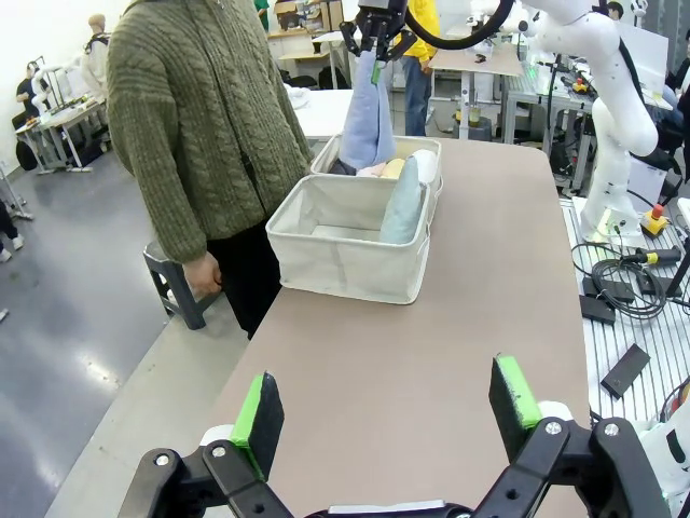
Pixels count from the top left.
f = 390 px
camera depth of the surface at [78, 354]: 66 inches
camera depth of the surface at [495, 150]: 49 inches
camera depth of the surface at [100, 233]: 97 inches
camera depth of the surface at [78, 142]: 142 inches
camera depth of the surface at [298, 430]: 21 inches
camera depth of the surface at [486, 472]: 19 inches
